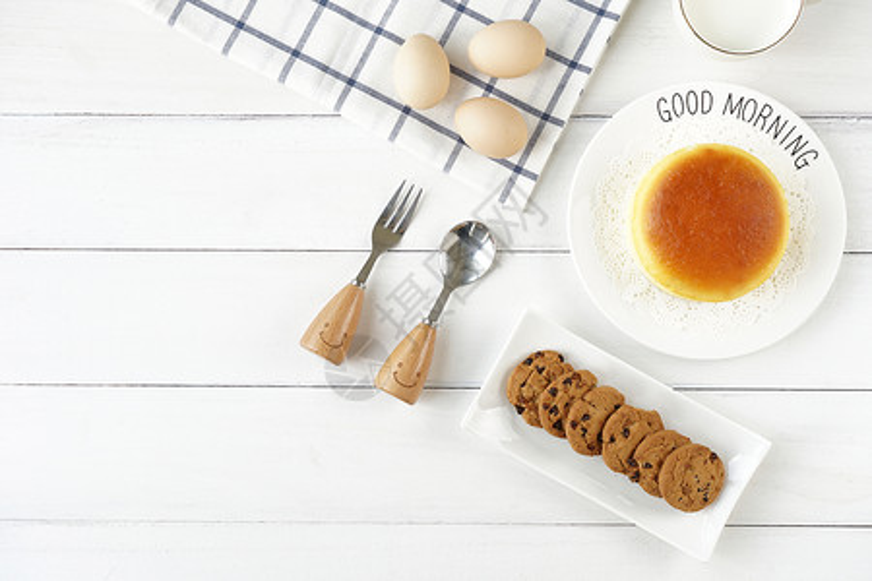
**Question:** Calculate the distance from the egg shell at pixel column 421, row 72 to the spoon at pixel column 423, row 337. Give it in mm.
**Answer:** Measured point to point, the egg shell at pixel column 421, row 72 and the spoon at pixel column 423, row 337 are 197mm apart.

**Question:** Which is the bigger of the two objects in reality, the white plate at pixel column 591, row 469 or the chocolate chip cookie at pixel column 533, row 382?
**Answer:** Measured along its longest side, the larger of the white plate at pixel column 591, row 469 and the chocolate chip cookie at pixel column 533, row 382 is the white plate.

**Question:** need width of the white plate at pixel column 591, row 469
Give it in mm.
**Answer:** The white plate at pixel column 591, row 469 is roughly 101mm across.

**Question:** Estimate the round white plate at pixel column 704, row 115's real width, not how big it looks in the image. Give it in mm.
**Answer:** The real width of the round white plate at pixel column 704, row 115 is roughly 209mm.

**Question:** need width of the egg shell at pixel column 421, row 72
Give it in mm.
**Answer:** The egg shell at pixel column 421, row 72 has a width of 42mm.

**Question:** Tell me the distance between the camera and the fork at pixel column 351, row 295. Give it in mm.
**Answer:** Along the camera's viewing axis, the fork at pixel column 351, row 295 is 874mm out.

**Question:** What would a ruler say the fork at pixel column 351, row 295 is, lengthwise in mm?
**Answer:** In real life, the fork at pixel column 351, row 295 is about 147mm long.

